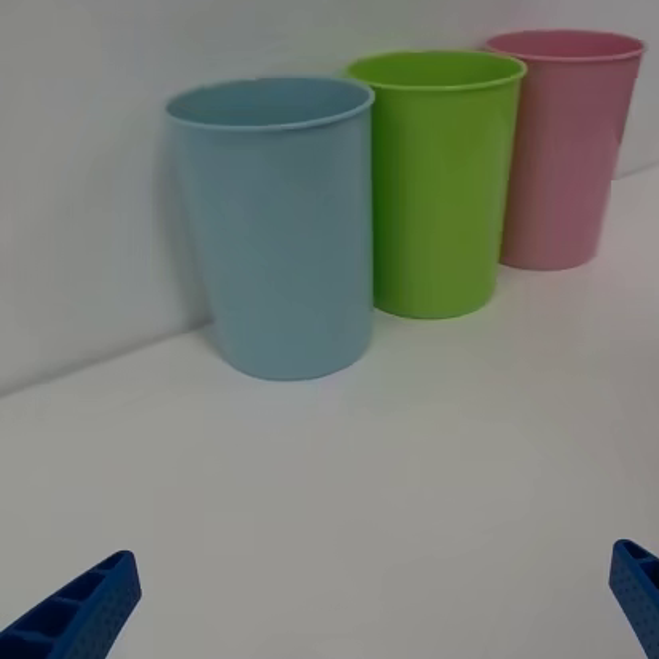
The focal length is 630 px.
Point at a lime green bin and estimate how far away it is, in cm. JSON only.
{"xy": [436, 195], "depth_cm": 56.2}
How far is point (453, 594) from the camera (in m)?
0.378
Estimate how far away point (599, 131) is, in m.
0.630
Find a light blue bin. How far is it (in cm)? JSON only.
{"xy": [288, 241], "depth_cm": 48.5}
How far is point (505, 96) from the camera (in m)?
0.528
